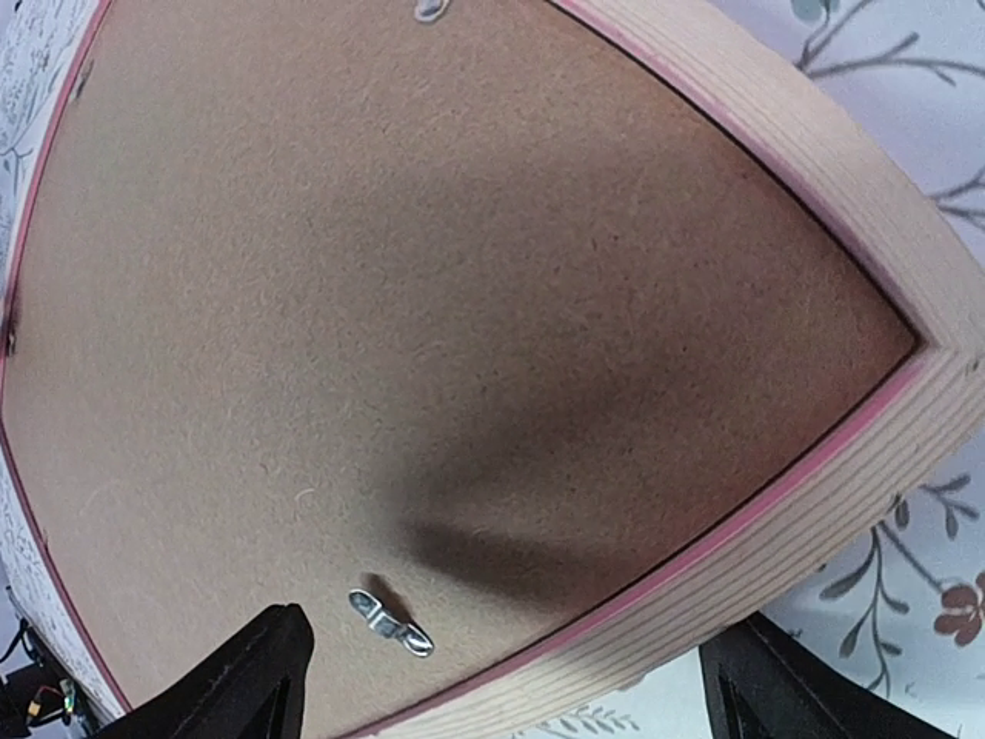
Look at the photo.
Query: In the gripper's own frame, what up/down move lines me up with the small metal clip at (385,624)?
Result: The up/down offset of the small metal clip at (385,624) from the tool axis, in the gripper's frame, is 2.6 centimetres down.
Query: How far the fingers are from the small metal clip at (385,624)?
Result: The small metal clip at (385,624) sits 4.5 centimetres from the gripper's fingertips.
